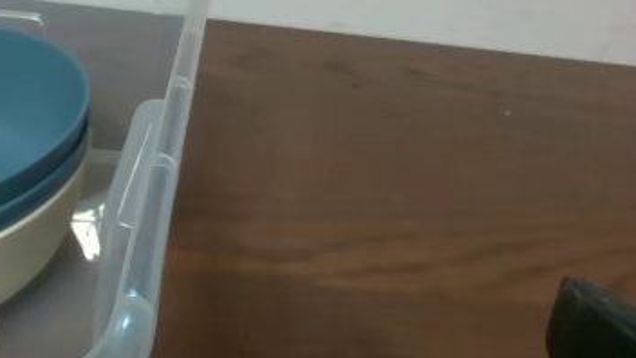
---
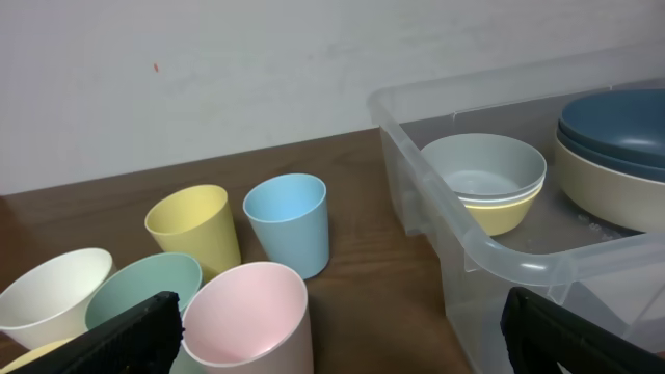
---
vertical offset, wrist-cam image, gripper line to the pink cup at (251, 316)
Roughly 11.9 cm down.

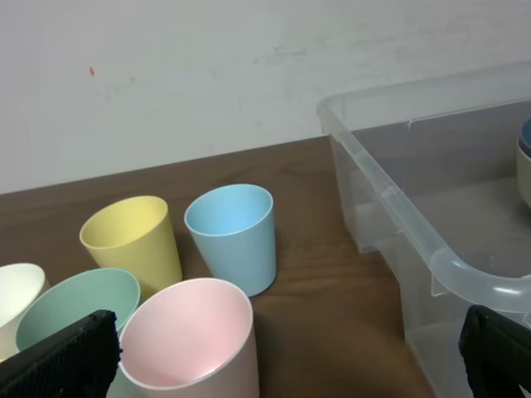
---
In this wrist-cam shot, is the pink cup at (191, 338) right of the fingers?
Nope

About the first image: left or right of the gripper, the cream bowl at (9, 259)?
Left!

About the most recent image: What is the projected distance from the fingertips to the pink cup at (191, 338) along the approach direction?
Looks like 10.7 cm.

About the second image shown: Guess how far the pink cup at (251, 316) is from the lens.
That's 24.4 cm.

